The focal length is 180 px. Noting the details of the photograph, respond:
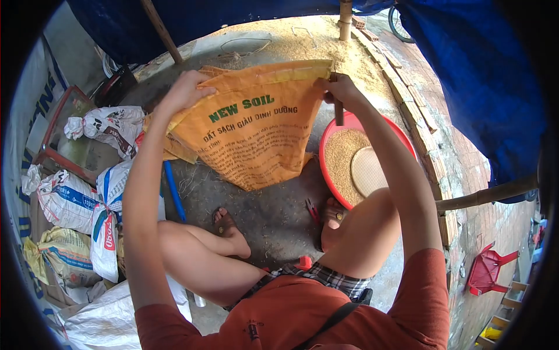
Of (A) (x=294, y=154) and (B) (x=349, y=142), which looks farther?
(B) (x=349, y=142)

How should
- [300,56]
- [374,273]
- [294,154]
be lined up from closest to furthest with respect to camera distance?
[374,273] < [294,154] < [300,56]

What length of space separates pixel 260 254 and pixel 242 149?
42.6 centimetres

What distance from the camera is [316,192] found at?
0.720 m

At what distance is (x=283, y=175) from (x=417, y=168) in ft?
1.669

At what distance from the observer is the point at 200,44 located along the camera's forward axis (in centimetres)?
108.4

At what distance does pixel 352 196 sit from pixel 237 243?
46.1 centimetres

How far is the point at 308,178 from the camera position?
2.433 ft

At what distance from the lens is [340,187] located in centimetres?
65.5

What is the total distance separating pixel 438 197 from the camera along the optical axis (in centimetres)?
65.3

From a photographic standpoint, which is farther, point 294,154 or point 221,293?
point 294,154

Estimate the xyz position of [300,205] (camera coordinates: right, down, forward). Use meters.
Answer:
(0.093, 0.127, 0.724)

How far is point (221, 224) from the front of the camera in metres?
0.655

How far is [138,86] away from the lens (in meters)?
1.027

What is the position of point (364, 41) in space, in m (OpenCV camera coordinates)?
(0.676, -1.039, 0.988)

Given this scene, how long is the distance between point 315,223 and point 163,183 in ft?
2.437

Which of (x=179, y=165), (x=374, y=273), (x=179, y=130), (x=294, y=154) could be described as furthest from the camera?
(x=179, y=165)

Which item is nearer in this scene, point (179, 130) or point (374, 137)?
point (374, 137)

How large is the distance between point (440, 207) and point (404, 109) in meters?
0.597

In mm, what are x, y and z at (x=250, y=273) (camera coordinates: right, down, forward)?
(-70, 252, 403)

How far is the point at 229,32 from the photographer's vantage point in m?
1.136

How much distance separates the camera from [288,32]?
110.2cm

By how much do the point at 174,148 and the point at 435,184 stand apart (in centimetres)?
136.5
